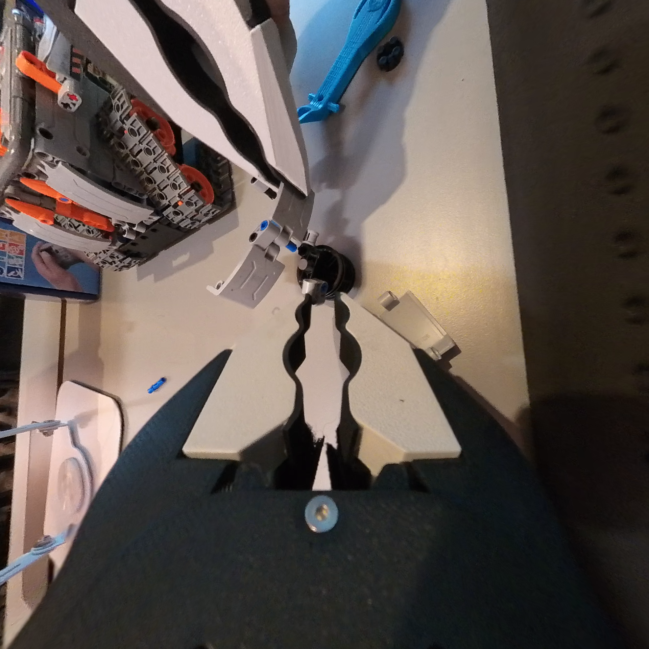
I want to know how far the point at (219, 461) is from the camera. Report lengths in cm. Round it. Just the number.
6

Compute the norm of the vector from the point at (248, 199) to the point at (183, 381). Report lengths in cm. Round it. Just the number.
17

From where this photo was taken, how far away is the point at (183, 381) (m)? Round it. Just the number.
0.25

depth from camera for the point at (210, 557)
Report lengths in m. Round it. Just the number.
0.04

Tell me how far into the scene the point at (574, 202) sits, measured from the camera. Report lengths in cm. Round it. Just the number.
10

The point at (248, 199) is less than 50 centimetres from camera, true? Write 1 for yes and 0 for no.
1

